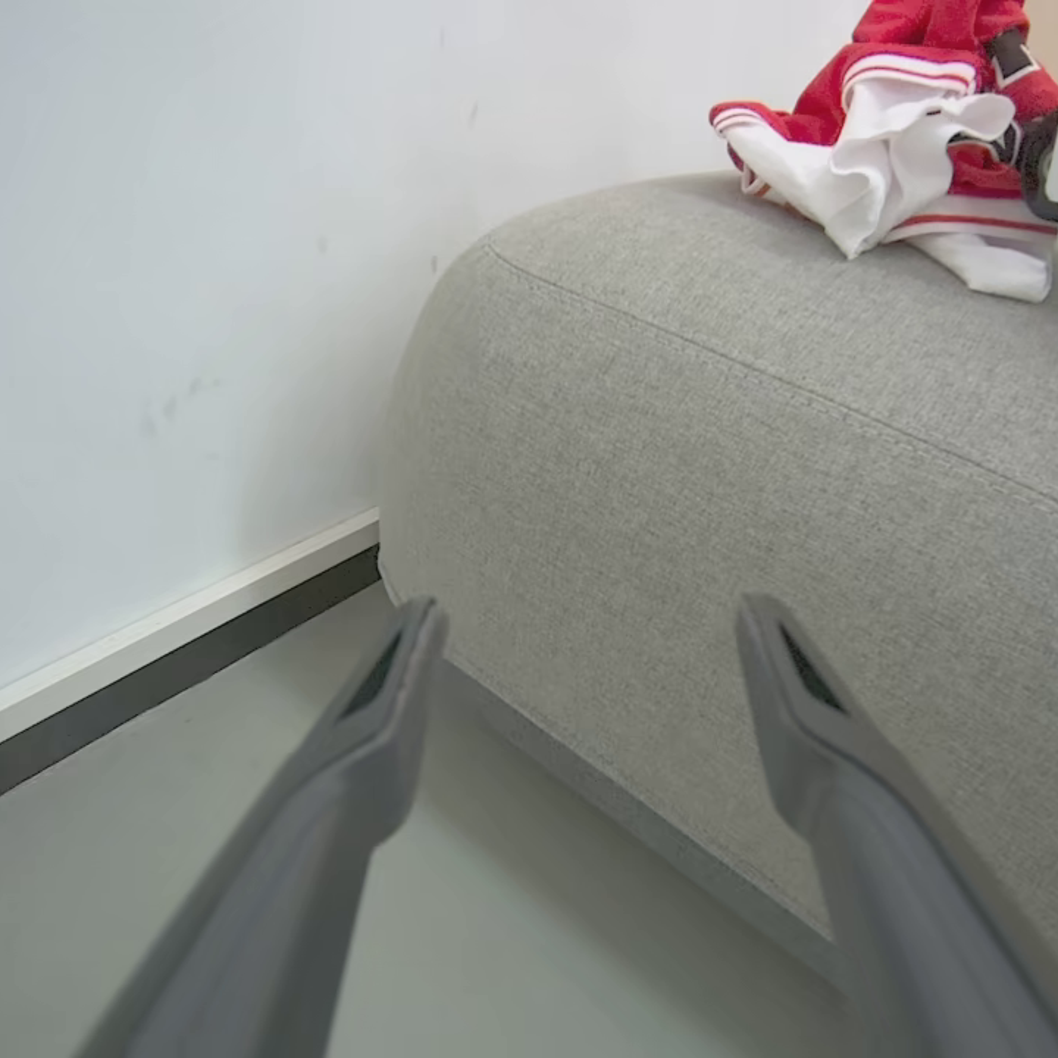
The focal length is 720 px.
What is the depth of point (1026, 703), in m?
0.23
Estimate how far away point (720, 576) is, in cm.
28.4
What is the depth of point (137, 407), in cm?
38.3
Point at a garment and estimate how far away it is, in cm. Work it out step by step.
Location: (888, 152)
Edges: (724, 137), (1016, 150)
Span in the image = sqrt((1016 - 724)^2 + (150 - 137)^2) = 292 px
Physical span: about 12.7 cm
Depth = focal length * physical span / span in the image = 720 * 12.7 / 292 = 31.3 cm
